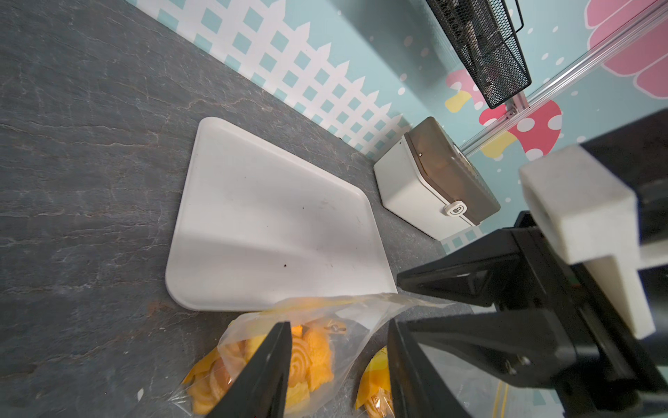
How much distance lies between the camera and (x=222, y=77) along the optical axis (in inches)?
17.59

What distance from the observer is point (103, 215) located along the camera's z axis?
0.214m

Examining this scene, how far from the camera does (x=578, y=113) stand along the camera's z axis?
68.4cm

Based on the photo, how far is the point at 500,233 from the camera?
0.157m

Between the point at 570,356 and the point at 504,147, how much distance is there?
0.878 m

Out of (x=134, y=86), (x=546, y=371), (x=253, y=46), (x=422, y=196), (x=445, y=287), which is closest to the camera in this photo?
(x=546, y=371)

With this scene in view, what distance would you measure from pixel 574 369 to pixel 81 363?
298 millimetres

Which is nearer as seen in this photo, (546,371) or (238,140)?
(546,371)

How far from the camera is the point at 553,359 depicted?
0.107m

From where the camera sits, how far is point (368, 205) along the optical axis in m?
0.567

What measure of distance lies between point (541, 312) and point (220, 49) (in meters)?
0.621

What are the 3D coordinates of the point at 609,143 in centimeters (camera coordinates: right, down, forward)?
(9.5, -1.9, 8.1)

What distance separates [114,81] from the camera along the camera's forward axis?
0.949ft

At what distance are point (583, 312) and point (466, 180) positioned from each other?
52.2 centimetres

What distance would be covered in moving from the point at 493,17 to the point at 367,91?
0.996 ft

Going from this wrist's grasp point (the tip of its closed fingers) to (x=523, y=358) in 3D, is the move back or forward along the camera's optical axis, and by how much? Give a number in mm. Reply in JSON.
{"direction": "forward", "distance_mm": 23}

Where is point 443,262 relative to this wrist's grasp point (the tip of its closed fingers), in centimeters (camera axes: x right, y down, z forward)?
(7.4, -1.2, 6.7)

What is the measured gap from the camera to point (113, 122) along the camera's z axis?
263 millimetres

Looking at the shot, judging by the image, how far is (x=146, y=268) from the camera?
216mm

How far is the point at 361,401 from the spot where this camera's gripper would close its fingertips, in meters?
0.263

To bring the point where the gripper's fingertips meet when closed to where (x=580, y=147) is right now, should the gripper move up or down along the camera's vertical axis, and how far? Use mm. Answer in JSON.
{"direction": "up", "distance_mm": 69}

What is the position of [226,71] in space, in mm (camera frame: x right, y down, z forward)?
(-221, -245, 465)

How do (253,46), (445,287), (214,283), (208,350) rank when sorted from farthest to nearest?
(253,46)
(214,283)
(208,350)
(445,287)

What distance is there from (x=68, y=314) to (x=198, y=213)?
12.6 cm

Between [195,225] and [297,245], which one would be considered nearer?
[195,225]

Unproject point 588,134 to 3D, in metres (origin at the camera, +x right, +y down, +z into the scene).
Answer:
(0.707, -0.179, 0.655)

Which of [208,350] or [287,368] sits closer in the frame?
[287,368]
